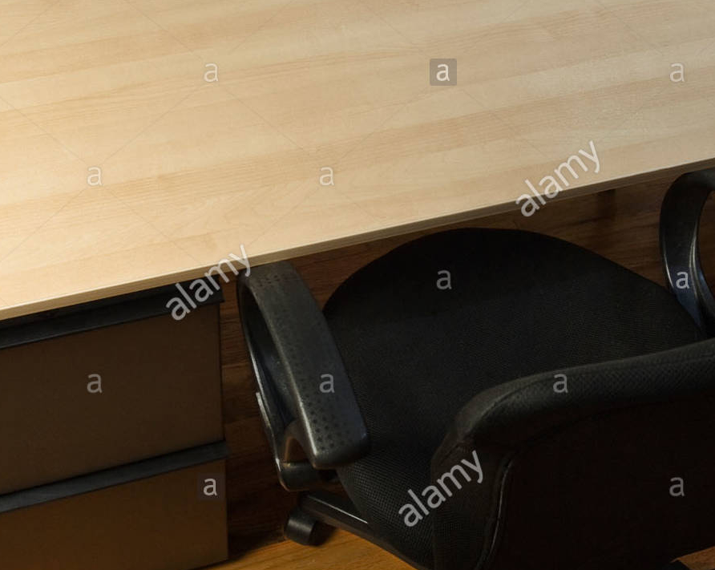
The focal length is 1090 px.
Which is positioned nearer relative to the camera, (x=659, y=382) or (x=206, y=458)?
(x=659, y=382)

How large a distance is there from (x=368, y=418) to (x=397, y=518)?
0.15 meters

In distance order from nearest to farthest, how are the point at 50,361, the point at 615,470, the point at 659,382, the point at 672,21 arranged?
the point at 659,382
the point at 615,470
the point at 50,361
the point at 672,21

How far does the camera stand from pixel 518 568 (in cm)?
126

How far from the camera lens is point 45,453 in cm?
157

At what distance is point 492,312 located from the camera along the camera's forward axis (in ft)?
5.31

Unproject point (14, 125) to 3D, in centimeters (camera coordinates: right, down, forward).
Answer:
(-46, -22, 146)

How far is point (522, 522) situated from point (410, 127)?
1.96ft

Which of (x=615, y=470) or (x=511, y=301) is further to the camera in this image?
(x=511, y=301)

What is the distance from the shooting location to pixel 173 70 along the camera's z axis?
1.56 metres

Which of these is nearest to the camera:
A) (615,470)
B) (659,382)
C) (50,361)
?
(659,382)

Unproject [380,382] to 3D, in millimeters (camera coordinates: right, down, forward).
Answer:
(32, 137, 1531)

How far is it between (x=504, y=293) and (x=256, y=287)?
47cm

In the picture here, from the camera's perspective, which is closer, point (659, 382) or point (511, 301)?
point (659, 382)

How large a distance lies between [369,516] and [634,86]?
2.40ft

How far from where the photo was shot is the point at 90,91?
1515mm

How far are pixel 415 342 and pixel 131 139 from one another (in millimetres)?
494

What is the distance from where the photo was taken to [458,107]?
5.10ft

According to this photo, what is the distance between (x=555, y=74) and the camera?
1616 mm

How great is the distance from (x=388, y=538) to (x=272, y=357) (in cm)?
29

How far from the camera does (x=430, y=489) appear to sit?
137 cm

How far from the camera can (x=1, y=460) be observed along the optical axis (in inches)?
60.7

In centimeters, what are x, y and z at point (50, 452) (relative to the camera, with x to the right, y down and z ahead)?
(-45, 25, 157)
